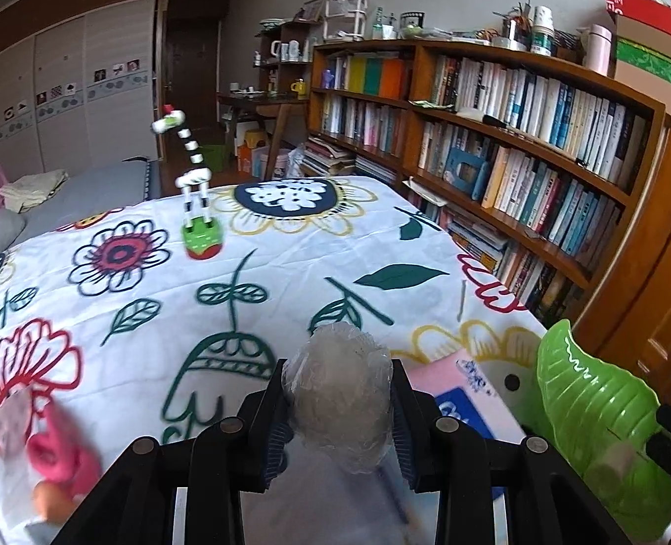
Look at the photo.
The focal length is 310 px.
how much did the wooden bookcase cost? can't tell from the photo
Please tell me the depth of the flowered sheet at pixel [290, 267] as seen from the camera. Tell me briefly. Estimated at 12.4in.
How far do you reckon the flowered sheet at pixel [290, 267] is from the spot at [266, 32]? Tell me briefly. Estimated: 99.0in.
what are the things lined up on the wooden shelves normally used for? they're books, used for reading.
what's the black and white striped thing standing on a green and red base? a toy animal figure
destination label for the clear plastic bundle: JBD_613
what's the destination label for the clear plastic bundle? JBD_613
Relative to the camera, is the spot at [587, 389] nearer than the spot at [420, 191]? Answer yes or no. Yes
